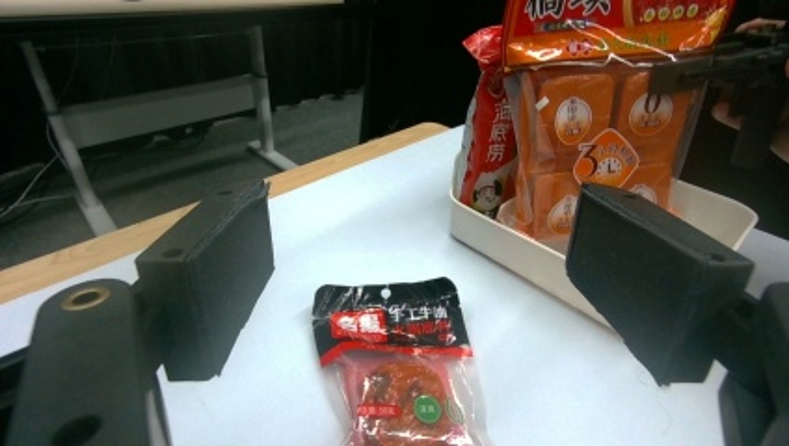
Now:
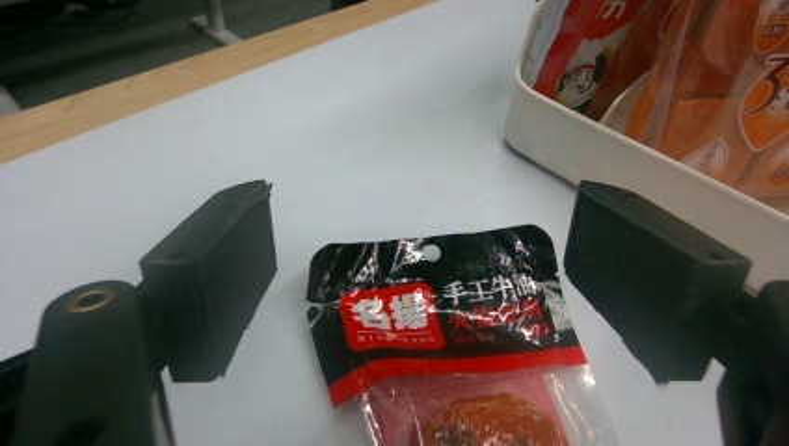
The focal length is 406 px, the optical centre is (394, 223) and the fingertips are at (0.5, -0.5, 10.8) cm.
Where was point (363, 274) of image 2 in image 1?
[344, 303]
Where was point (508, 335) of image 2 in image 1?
[426, 338]
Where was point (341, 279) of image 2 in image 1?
[332, 305]
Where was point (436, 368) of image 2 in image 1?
[380, 351]
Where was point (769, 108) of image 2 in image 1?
[596, 174]
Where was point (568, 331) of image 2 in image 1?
[463, 338]
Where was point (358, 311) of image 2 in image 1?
[340, 322]
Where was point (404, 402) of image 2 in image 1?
[359, 364]
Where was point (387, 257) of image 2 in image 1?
[360, 294]
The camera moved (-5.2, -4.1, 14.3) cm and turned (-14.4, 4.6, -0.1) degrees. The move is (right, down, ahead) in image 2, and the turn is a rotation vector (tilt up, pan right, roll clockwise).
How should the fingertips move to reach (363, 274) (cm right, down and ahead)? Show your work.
Same point in image 1: (344, 303)
Lens distortion: small
With the camera's turn undone = (344, 303) rotated by (14.4, -4.6, 0.1) degrees = (311, 200)
Disparity in y = 200 − 274 = -74 px
Pixels from centre = 200 − 223 = -23 px
Depth = (focal length × move down − pixels from centre × move ahead) ÷ disparity = (406 × (-4.1) − (-23) × 14.3) ÷ (-74) = (-1664.6 − (-328.9)) ÷ (-74) = -1335.7 ÷ (-74) = 18.1 cm
Right of the camera = (x − centre x) × depth ÷ focal length = (363 − 394) × 18.1 ÷ 406 = -1.4 cm
Down from the camera = (y − centre y) × depth ÷ focal length = (274 − 223) × 18.1 ÷ 406 = 2.3 cm
Offset = (right, down, depth) − fingertips = (-1.4, 2.3, 18.1) − (0.5, -0.5, 10.8) = (-1.9, 2.8, 7.3) cm
If I closed now, would that point be between the fingertips? no
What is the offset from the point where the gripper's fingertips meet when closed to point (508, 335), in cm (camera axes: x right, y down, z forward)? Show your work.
Same point in image 1: (426, 338)
Lens distortion: small
With the camera's turn undone = (426, 338) rotated by (14.4, -4.6, 0.1) degrees = (392, 233)
Disparity in x = 392 − 508 = -116 px
Pixels from centre = 392 − 394 = -2 px
Depth = (focal length × move right − pixels from centre × move ahead) ÷ disparity = (406 × (-5.2) − (-2) × 14.3) ÷ (-116) = (-2111.2 − (-28.6)) ÷ (-116) = -2082.6 ÷ (-116) = 18.0 cm
Right of the camera = (x − centre x) × depth ÷ focal length = (508 − 394) × 18.0 ÷ 406 = 5.1 cm
Down from the camera = (y − centre y) × depth ÷ focal length = (335 − 223) × 18.0 ÷ 406 = 5.0 cm
Offset = (right, down, depth) − fingertips = (5.1, 5.0, 18.0) − (0.5, -0.5, 10.8) = (4.6, 5.5, 7.2) cm
If I closed now, would that point be between the fingertips? no
